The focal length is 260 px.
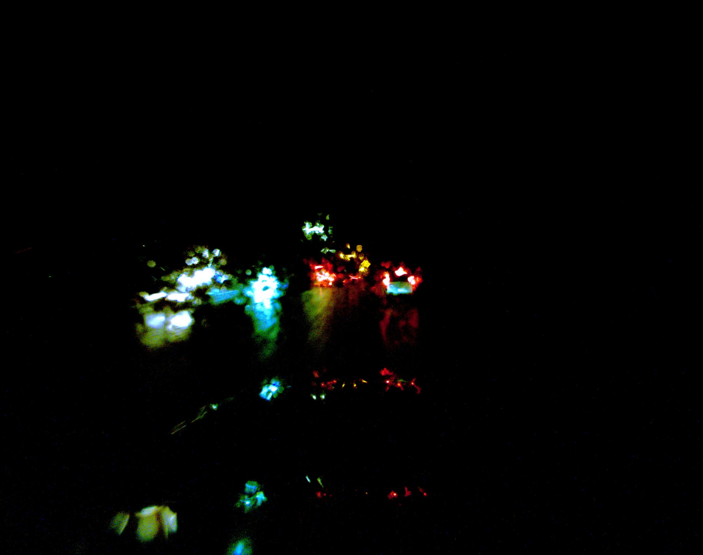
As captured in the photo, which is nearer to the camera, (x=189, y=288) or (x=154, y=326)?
(x=154, y=326)

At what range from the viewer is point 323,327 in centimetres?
776

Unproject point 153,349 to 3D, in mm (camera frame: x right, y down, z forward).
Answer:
(-4562, 1635, 5919)

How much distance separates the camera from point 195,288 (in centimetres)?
1500

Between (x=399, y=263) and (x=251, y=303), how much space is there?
917cm

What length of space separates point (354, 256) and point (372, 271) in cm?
5015

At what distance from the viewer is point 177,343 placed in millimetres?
6247

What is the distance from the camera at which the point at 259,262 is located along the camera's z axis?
832 inches

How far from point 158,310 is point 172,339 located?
8.88 metres

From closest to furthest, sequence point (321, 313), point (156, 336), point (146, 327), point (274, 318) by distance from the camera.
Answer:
point (156, 336) < point (146, 327) < point (321, 313) < point (274, 318)

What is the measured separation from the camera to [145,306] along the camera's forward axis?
49.3ft

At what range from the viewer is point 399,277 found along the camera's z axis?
14451 mm

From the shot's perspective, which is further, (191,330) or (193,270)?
(193,270)

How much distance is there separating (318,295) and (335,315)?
44746mm

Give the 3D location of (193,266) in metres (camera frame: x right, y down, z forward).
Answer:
(-13.62, -0.79, 22.02)

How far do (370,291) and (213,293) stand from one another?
33.3 feet

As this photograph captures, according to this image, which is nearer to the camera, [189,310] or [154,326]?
[154,326]

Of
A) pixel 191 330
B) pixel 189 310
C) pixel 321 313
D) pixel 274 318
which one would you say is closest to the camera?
pixel 191 330

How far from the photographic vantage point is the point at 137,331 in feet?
24.8

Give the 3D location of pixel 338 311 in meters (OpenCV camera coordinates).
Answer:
(-0.79, 1.53, 11.49)

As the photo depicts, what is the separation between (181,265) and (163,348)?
18.9 meters

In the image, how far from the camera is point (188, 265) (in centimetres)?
2190

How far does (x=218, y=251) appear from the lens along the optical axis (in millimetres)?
57490
